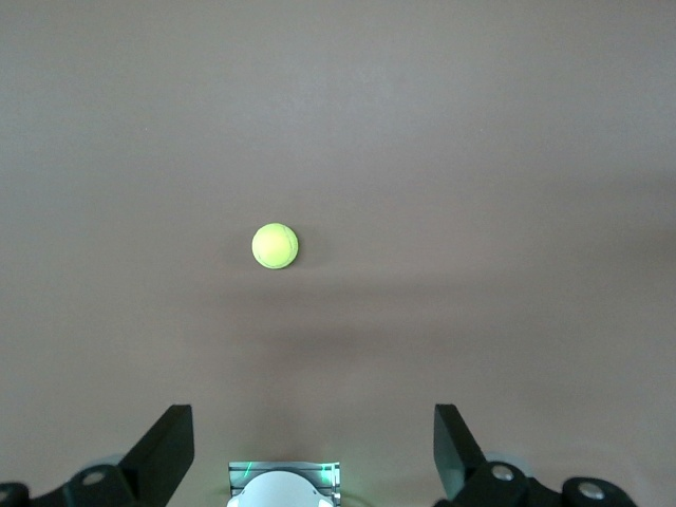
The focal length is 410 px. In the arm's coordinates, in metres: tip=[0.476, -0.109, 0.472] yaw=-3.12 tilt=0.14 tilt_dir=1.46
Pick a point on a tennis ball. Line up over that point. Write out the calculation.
Tennis ball: at (275, 246)
Where the gripper would land: (340, 228)
Error right in the image ≈ -0.092 m
Error up in the image ≈ -0.017 m
Image right, in the arm's axes = (cos(yaw), sin(yaw)) = (cos(-3.12), sin(-3.12)) = (-1.000, -0.022)
Image up, in the arm's axes = (-sin(yaw), cos(yaw)) = (0.022, -1.000)
Move = error right × image right + error up × image up = -0.092 × (-1.000, -0.022) + (-0.017) × (0.022, -1.000) = (0.092, 0.019) m
Target = tip + move = (0.476, -0.109) + (0.092, 0.019) = (0.568, -0.090) m
Distance to move = √(0.092² + 0.019²) = 0.094 m
Lined up already (within 0.02 m)? 0.094 ≥ 0.02, so no
